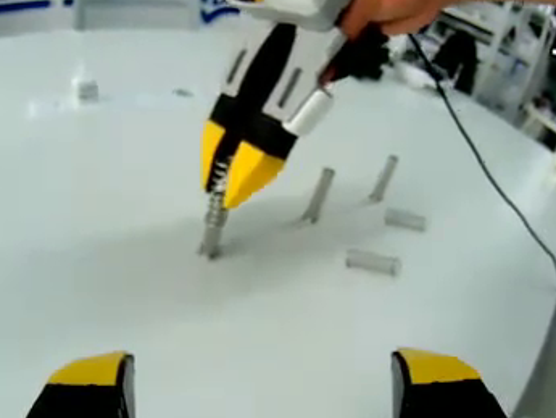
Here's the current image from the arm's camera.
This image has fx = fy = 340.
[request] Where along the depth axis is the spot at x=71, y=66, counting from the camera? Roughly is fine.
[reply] about 525 mm
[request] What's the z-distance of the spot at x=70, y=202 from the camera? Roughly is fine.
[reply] about 265 mm
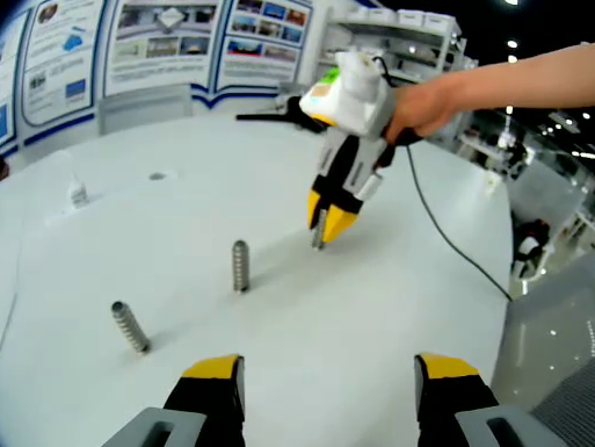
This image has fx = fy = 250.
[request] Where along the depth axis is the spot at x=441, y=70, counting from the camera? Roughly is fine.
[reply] about 1555 mm
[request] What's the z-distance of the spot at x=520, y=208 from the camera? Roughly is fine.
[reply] about 860 mm
